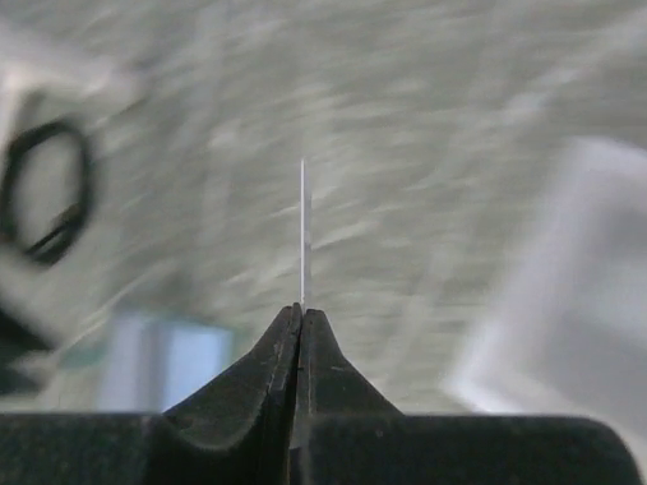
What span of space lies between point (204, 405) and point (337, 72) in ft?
1.13

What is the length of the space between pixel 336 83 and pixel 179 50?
18.0 cm

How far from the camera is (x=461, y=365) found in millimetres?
316

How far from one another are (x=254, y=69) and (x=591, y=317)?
30.2 centimetres

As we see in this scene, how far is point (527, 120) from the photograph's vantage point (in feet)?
1.03

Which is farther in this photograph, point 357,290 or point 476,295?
point 357,290

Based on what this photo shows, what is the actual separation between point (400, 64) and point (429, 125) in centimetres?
5.0

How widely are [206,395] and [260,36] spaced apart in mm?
399

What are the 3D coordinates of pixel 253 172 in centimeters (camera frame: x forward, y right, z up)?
(42.4, -5.4, 5.3)

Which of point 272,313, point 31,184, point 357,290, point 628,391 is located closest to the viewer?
point 628,391

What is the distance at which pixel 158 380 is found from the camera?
0.44 m

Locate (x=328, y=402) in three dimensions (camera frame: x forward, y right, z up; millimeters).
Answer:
(82, 1, -24)

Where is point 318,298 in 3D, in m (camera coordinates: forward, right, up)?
(0.376, -0.004, -0.038)

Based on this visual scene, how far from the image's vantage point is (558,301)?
0.957 feet

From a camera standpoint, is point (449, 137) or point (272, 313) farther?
point (272, 313)

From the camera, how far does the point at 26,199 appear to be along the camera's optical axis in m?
0.60

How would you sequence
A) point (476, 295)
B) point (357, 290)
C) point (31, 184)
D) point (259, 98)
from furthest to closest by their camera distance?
point (31, 184) > point (259, 98) > point (357, 290) > point (476, 295)

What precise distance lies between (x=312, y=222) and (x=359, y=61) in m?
0.12

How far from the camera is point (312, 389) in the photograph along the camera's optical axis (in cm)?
8.7

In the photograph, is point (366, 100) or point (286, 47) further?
point (286, 47)

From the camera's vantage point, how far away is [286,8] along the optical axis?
0.43 m

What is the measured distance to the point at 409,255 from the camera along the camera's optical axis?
1.127 feet

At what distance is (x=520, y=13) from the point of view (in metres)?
0.32
